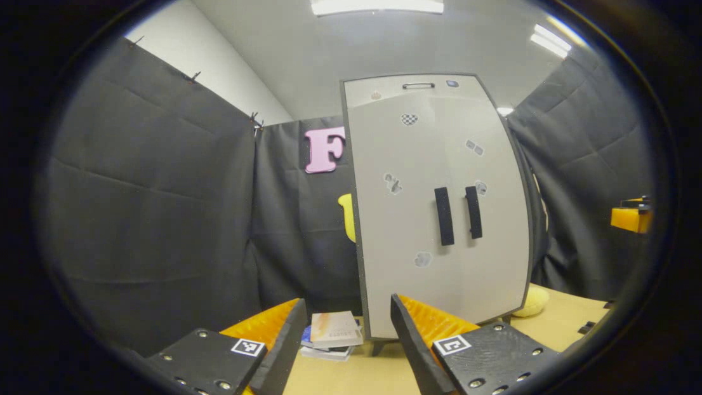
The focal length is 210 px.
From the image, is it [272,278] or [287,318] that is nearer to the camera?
[287,318]

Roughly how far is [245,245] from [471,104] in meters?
1.25

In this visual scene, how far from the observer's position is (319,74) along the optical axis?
222.5cm

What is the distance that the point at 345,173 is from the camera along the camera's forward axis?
3.709 feet

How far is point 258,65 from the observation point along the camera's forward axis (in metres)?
1.85

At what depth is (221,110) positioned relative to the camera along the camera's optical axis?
0.96 meters

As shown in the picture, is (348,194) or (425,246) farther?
(348,194)

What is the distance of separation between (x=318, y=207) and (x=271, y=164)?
45.3 centimetres

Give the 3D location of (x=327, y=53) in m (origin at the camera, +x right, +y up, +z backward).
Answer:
(-0.262, 1.938, -1.814)

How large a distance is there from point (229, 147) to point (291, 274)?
0.90 meters

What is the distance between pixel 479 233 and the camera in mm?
440

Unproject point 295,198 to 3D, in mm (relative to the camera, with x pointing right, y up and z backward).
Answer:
(-310, -6, -1102)

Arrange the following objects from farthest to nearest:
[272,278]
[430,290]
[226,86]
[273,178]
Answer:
[226,86]
[273,178]
[272,278]
[430,290]

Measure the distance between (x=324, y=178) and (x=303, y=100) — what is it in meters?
2.39

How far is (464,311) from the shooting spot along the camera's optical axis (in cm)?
43.2

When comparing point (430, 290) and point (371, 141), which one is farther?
point (371, 141)

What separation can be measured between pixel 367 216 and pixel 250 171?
0.96 m

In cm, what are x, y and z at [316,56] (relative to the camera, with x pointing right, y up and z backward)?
(-39.9, 192.4, -186.7)

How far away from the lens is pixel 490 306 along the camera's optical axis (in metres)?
0.41

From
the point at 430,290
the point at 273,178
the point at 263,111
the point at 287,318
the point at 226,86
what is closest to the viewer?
the point at 287,318

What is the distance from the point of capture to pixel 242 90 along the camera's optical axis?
5.424 ft

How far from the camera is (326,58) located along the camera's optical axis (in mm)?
1905

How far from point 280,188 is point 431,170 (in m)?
0.87
